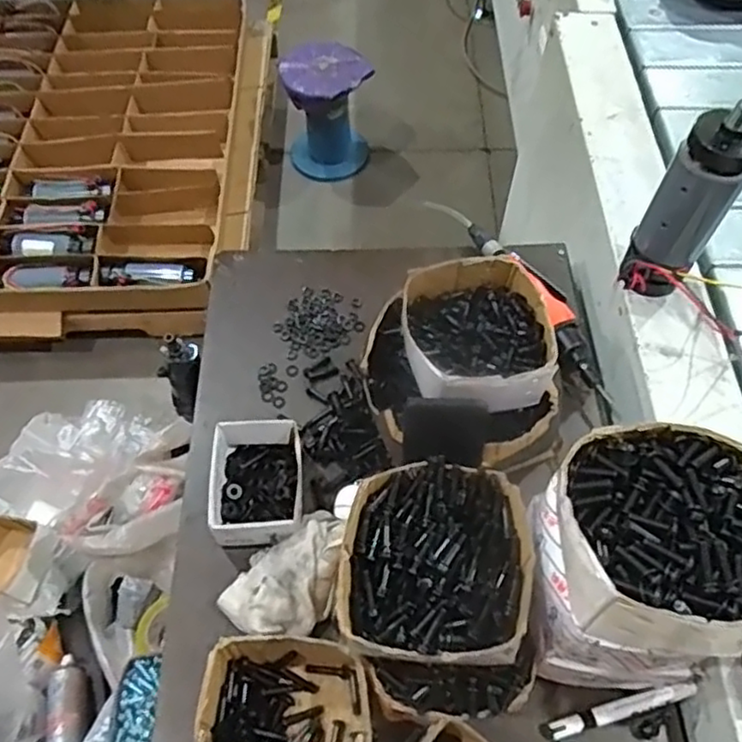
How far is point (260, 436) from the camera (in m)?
0.680
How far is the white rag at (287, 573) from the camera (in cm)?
66.2
